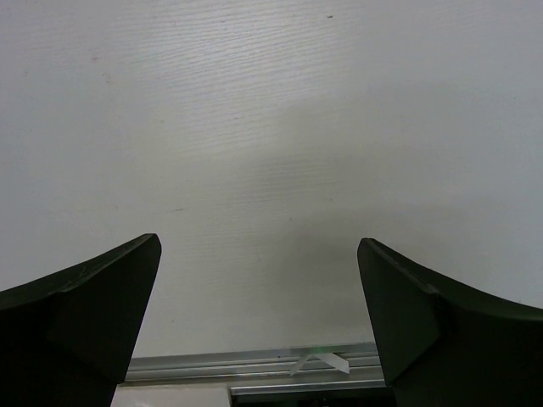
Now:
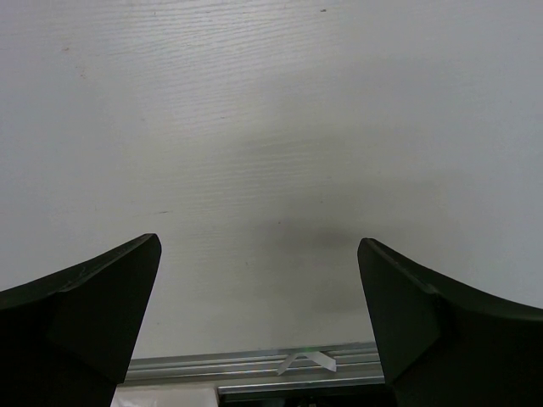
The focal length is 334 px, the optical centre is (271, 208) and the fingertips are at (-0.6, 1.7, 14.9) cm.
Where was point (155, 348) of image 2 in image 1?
[169, 346]
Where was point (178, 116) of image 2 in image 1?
[194, 118]
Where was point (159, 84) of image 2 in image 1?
[177, 88]
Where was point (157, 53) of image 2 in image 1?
[176, 60]
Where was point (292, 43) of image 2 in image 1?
[300, 48]
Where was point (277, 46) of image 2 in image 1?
[287, 50]
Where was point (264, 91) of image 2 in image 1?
[275, 94]
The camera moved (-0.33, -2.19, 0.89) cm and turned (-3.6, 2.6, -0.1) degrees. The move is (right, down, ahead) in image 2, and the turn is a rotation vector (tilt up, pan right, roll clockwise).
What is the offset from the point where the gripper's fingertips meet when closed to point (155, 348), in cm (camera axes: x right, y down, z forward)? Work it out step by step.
Match in image 1: (169, 346)
Lens distortion: small
Without the rotation = (169, 346) rotated by (3.6, -2.6, 0.1) degrees = (155, 324)
Parallax in y = 324 - 348 = -24 px
Pixels from centre = 324 - 208 = 116 px
Depth = (focal length * move down - pixels from centre * move ahead) / parallax = (334 * (-2.19) - 116 * 0.89) / (-24) = (-731.46 - 103.24) / (-24) = -834.7 / (-24) = 34.8 cm
Right of the camera: about -12.2 cm
Down from the camera: about 14.7 cm
Offset = (right, down, depth) - fingertips = (-12.2, 14.7, 34.8) - (-0.6, 1.7, 14.9) = (-11.6, 13.0, 19.9) cm
Is that point where the fingertips would close? no
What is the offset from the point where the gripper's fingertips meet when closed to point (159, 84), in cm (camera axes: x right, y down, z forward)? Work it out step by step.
Match in image 1: (177, 88)
Lens distortion: small
Without the rotation = (177, 88) rotated by (3.6, -2.6, 0.1) degrees = (158, 62)
Parallax in y = 62 - 84 = -22 px
Pixels from centre = 62 - 208 = -146 px
Depth = (focal length * move down - pixels from centre * move ahead) / parallax = (334 * (-2.19) - (-146) * 0.89) / (-22) = (-731.46 - (-129.94)) / (-22) = -601.52 / (-22) = 27.3 cm
Right of the camera: about -9.2 cm
Down from the camera: about -10.3 cm
Offset = (right, down, depth) - fingertips = (-9.2, -10.3, 27.3) - (-0.6, 1.7, 14.9) = (-8.6, -12.0, 12.4) cm
Is that point where the fingertips would close? no
